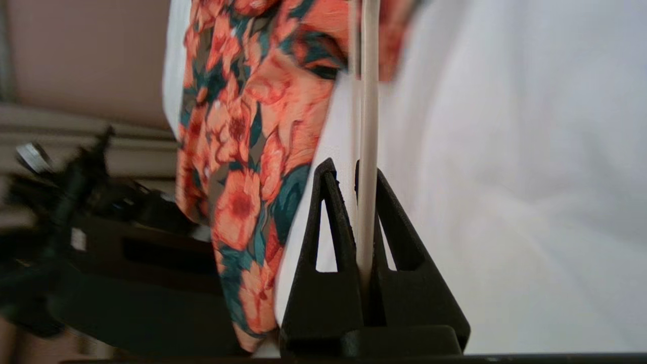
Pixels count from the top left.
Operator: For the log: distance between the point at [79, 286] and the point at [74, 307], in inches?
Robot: 1 inch
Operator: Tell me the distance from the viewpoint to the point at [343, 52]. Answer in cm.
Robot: 24 centimetres
